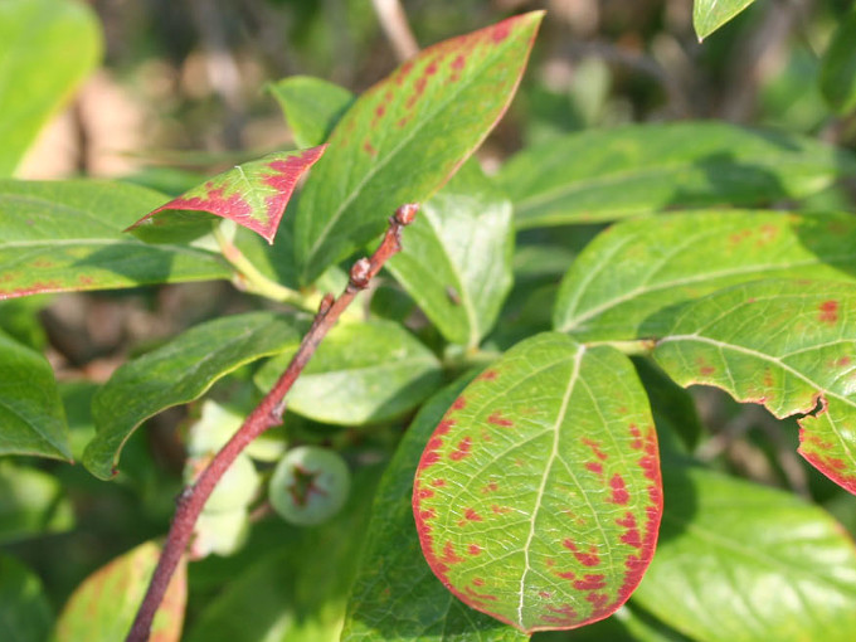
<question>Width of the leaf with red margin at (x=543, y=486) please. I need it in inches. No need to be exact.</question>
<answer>1 inch</answer>
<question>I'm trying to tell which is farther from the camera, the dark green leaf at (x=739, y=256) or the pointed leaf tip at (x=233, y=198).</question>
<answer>The dark green leaf</answer>
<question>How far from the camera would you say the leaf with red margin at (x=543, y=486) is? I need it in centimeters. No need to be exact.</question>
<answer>16 centimeters</answer>
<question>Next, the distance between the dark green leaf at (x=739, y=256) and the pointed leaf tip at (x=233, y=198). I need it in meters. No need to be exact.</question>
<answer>0.07 meters</answer>
